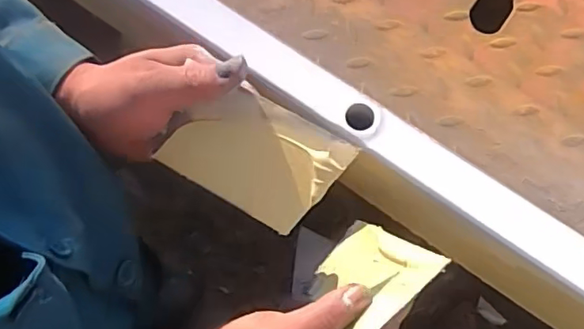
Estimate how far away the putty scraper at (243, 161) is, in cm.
37.0
